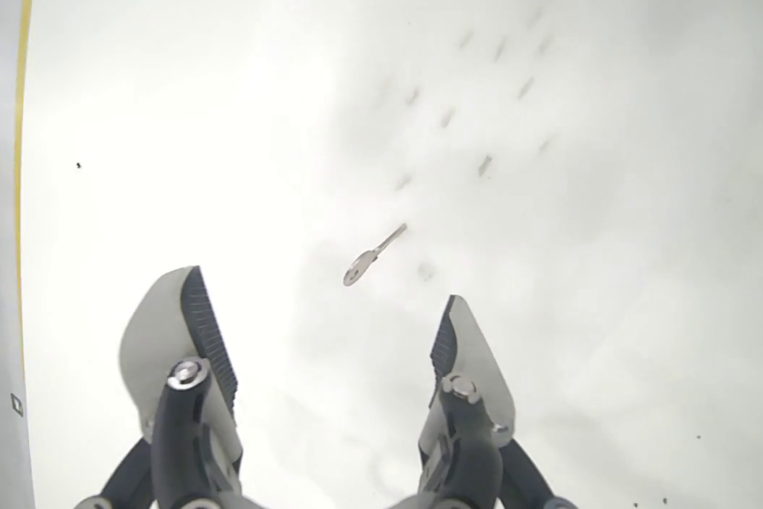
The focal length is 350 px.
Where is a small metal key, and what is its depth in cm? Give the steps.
Location: (364, 261)
Edge pixels: (344, 283), (392, 232)
Apparent span = sqrt((392 - 344)^2 + (283 - 232)^2) = 70 px
Physical span: about 3.5 cm
Depth = focal length * physical span / apparent span = 350 * 3.5 / 70 = 17.5 cm
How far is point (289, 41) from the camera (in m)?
0.16
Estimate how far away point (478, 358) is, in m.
0.09
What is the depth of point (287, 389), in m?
0.21
